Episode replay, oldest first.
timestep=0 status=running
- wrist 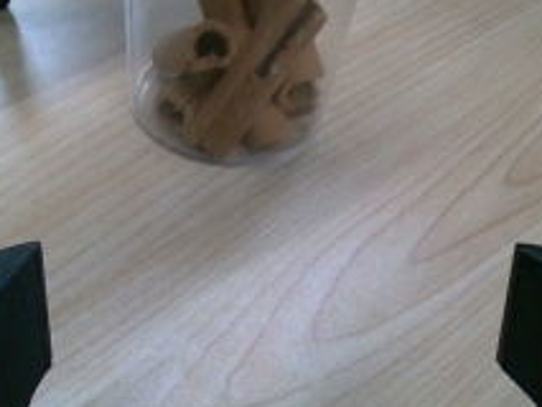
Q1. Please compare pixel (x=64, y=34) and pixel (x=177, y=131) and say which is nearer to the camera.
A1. Pixel (x=177, y=131).

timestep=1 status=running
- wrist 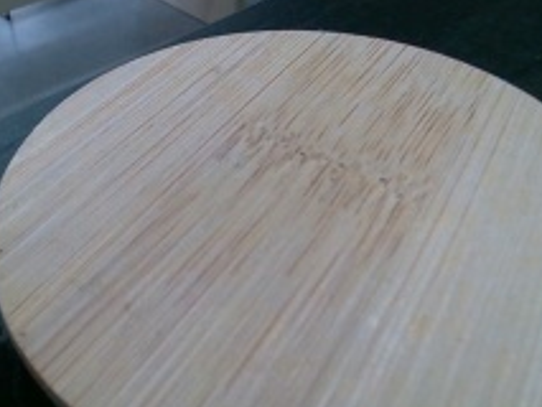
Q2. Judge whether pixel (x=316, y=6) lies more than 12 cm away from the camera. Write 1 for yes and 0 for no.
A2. 1

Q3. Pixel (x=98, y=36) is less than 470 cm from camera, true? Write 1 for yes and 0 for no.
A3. 1

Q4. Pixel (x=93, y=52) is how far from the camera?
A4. 191.1 cm.

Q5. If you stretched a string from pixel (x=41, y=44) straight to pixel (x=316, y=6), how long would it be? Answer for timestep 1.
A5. 190.2 cm.

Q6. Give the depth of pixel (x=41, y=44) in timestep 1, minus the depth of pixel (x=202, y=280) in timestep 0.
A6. 177.5 cm.

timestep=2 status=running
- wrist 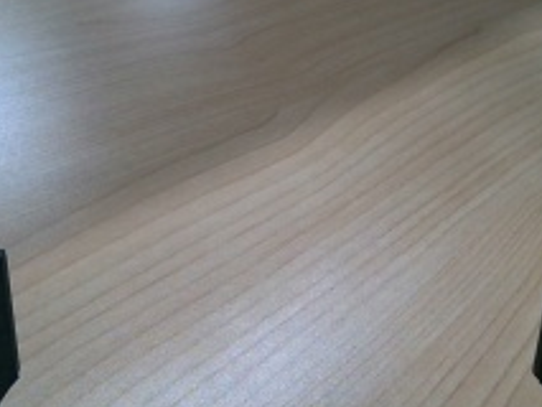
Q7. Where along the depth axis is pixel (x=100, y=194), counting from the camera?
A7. 18.0 cm.

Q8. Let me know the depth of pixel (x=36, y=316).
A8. 14.5 cm.

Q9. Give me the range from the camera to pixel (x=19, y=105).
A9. 20.3 cm.

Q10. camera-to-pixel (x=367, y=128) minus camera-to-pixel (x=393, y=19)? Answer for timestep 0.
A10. -5.5 cm.

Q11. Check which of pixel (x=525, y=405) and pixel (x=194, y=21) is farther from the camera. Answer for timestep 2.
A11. Pixel (x=194, y=21).

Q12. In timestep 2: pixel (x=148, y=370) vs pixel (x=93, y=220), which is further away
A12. Pixel (x=93, y=220).

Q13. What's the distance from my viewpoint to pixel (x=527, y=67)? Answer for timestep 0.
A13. 26.4 cm.

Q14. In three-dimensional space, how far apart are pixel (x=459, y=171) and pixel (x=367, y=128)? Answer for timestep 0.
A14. 3.7 cm.

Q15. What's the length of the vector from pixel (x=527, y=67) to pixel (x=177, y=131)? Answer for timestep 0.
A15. 17.3 cm.

